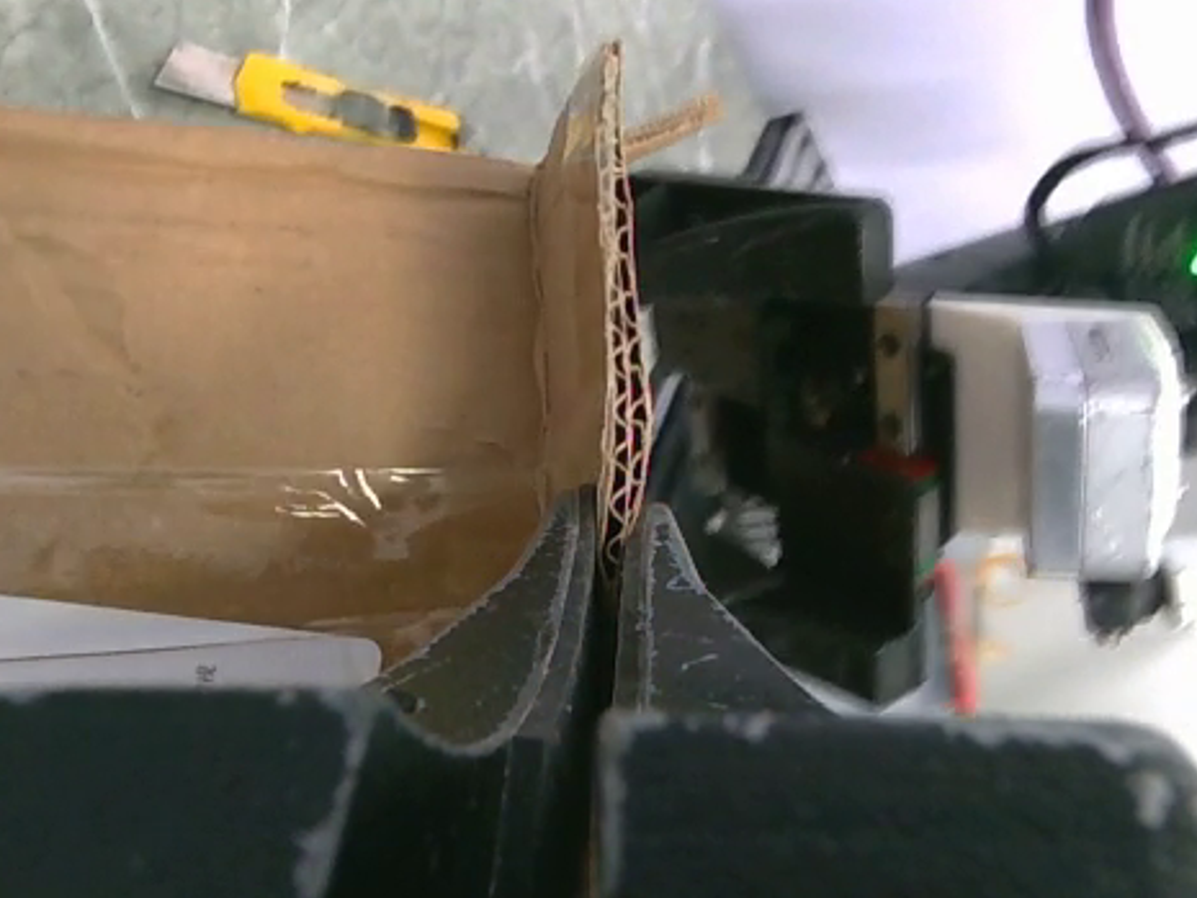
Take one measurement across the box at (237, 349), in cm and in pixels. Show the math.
True size ~ 9.0 cm
Opposite edges: (224, 130), (254, 623)
Size in the image = sqrt((254 - 224)**2 + (623 - 130)**2) = 494 px
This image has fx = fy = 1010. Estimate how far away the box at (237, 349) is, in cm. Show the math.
Depth = focal length * true size / size in the image = 1010 * 9.0 / 494 = 18.4 cm
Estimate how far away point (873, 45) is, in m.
0.738
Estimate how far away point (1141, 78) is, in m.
0.696
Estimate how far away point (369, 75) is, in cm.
41.5
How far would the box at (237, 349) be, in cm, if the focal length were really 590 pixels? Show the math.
Depth = focal length * true size / size in the image = 590 * 9.0 / 494 = 10.7 cm
